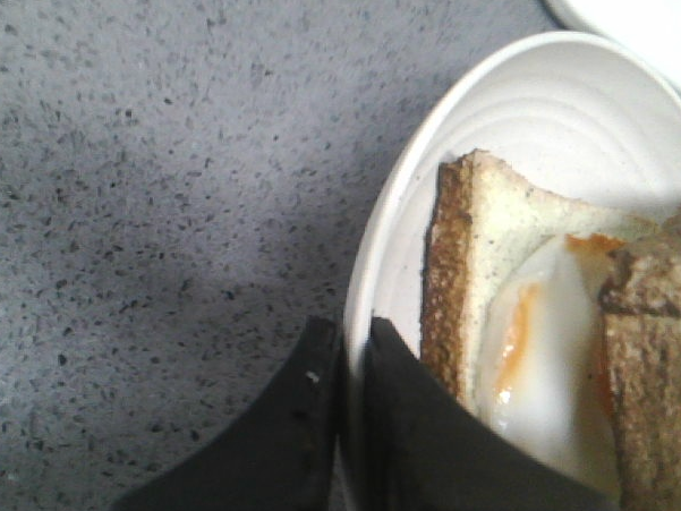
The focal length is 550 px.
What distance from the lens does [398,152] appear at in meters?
0.20

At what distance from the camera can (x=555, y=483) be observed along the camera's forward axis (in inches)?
2.52

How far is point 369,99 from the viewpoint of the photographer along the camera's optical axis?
19.5cm

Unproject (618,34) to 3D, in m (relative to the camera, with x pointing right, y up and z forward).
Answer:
(0.132, 0.105, 0.260)

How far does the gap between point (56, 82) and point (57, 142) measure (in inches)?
0.66

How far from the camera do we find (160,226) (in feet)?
0.52

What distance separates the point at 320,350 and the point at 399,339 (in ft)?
0.05

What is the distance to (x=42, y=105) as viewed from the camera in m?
0.15

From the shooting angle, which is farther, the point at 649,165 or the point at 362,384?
the point at 649,165

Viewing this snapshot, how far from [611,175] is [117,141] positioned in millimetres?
171

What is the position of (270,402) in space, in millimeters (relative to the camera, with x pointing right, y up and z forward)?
(-11, -22, 86)

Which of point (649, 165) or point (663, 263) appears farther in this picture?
point (649, 165)

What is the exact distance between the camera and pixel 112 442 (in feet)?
0.49

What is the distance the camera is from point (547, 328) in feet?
0.56

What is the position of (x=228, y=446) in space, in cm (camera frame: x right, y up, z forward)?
(-1.4, -2.4, 7.2)

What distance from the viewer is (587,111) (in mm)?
191

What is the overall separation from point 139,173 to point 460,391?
0.11 meters

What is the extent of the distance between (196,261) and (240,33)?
0.244ft

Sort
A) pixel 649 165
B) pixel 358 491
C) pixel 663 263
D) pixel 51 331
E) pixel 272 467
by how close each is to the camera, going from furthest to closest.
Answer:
pixel 649 165 > pixel 663 263 > pixel 51 331 > pixel 358 491 > pixel 272 467

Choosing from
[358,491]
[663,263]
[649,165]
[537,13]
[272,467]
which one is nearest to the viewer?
[272,467]

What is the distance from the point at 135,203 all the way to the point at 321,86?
0.07 meters

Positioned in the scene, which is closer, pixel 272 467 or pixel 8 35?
pixel 272 467

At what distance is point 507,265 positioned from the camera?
0.548ft
